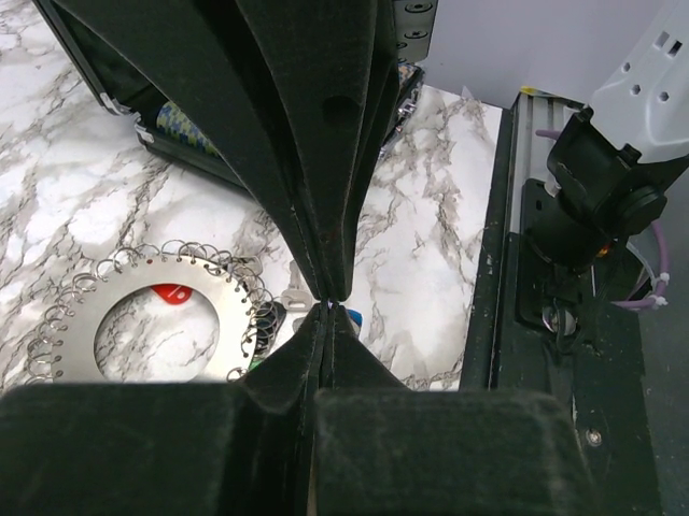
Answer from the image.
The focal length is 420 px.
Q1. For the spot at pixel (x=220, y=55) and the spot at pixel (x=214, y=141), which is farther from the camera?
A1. the spot at pixel (x=214, y=141)

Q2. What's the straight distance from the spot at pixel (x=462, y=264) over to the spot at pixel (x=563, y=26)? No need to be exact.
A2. 378 millimeters

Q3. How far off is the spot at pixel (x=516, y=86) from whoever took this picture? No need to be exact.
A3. 613 millimeters

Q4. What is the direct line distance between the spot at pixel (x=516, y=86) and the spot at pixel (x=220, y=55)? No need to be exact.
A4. 644 millimeters

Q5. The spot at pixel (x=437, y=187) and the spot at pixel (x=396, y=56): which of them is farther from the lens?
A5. the spot at pixel (x=437, y=187)

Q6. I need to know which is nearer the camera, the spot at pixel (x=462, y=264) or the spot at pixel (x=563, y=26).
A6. the spot at pixel (x=462, y=264)

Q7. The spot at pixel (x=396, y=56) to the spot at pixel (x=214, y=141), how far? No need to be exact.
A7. 61 millimeters

